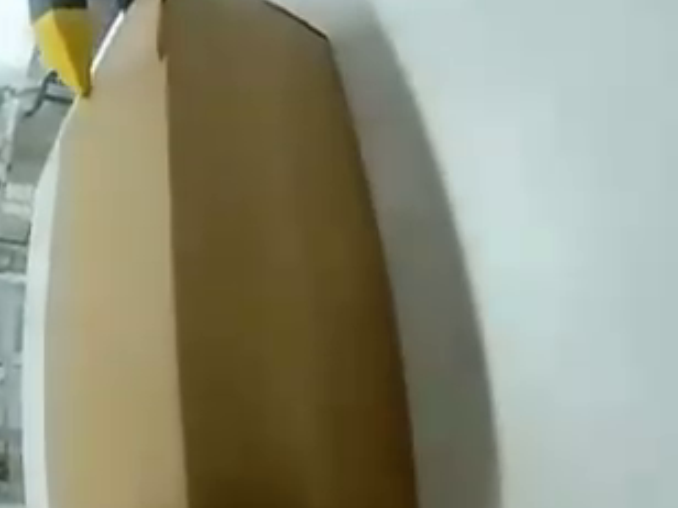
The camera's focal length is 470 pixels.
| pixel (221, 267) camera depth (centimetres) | 11.1 |
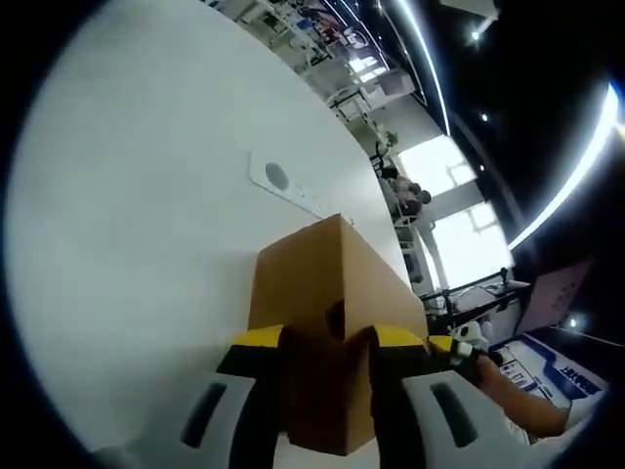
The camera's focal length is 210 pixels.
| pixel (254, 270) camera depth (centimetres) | 18.1 |
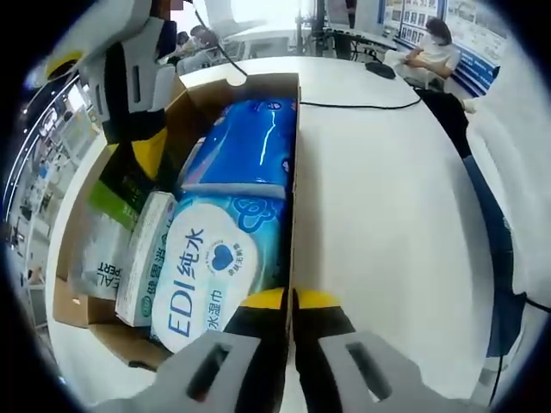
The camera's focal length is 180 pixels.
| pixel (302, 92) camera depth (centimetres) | 30.5 |
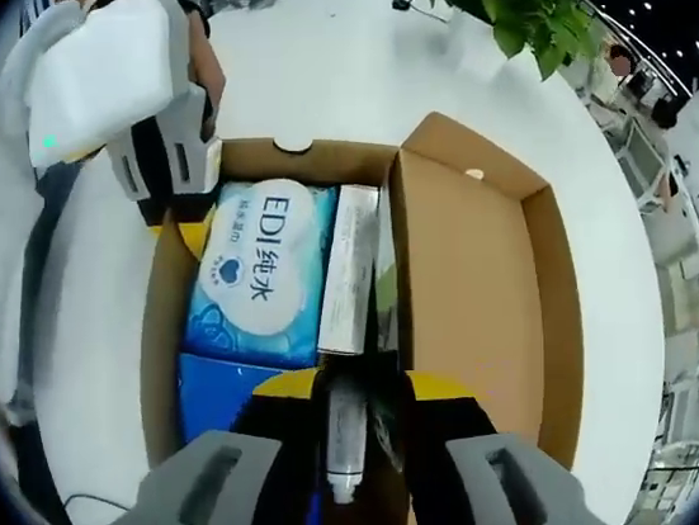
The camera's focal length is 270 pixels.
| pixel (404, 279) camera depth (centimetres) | 14.8 |
